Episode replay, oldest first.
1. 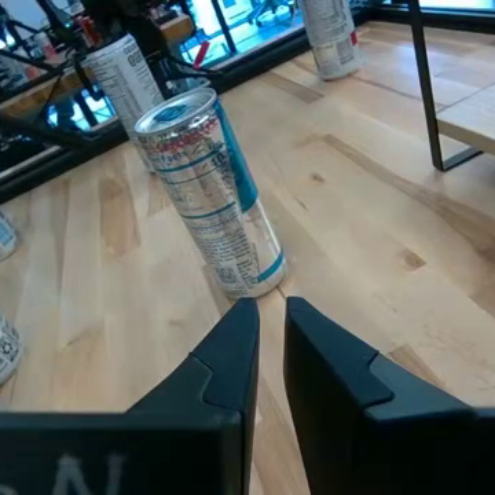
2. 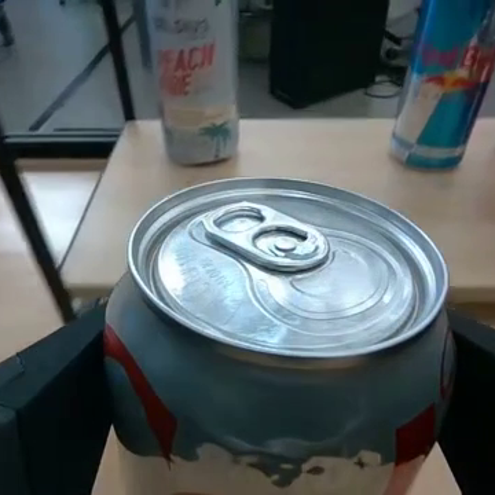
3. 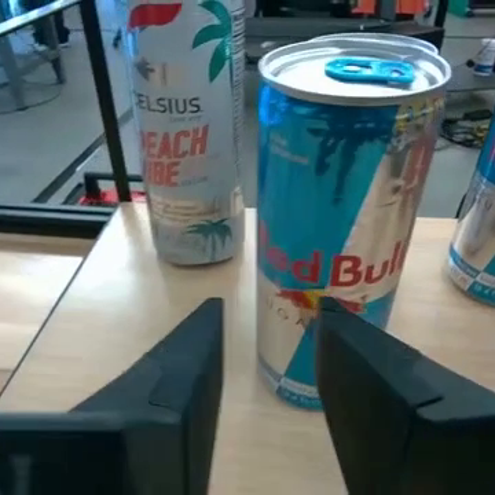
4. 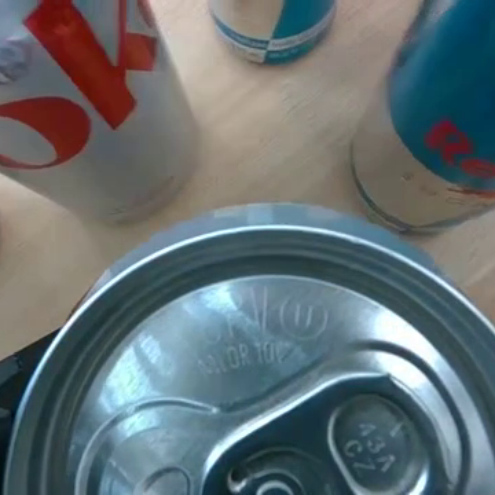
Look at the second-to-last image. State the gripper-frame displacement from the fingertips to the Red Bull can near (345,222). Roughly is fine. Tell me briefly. About 22mm to the right, 17mm up and 27mm forward.
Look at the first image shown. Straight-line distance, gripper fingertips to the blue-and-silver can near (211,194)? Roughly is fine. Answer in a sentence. I'd put it at 164mm.
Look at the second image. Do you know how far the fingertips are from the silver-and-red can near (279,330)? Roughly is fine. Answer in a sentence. I'd put it at 45mm.
